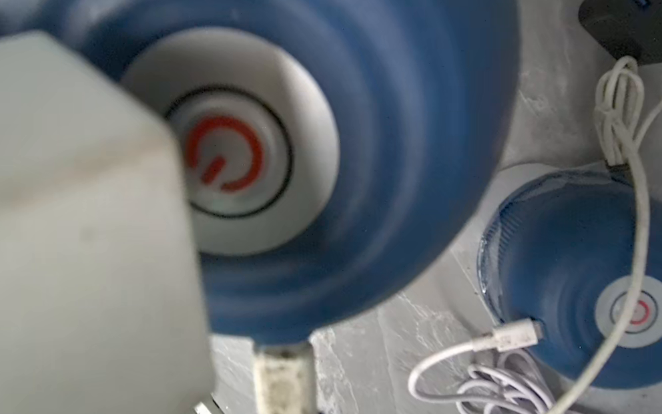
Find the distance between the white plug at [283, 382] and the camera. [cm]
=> It's about 8.1 cm away.
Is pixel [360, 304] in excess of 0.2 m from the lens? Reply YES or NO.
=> NO
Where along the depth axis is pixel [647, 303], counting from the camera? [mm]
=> I'd say 200 mm.
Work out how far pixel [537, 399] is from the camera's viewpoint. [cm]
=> The depth is 33.2 cm.
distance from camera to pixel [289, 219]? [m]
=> Roughly 0.070 m.
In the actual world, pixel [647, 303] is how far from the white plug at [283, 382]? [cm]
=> 17.8 cm or so.
